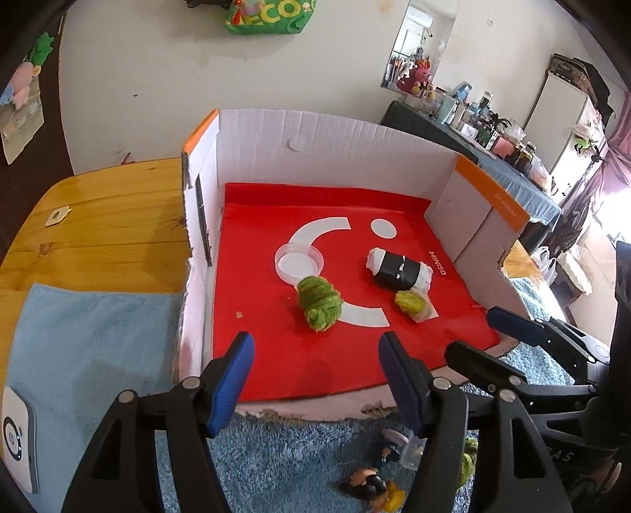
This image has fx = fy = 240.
right or left: where does the box at <474, 218> have to go to get to the green fuzzy chenille toy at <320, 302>?
Answer: Left.
With the gripper fingers opening to 3 inches, is the green fuzzy chenille toy narrow enough to fit between them?
Answer: Yes.
Image-space vertical direction needed to move the box at <474, 218> onto the green fuzzy chenille toy: up or down?
Answer: Down.
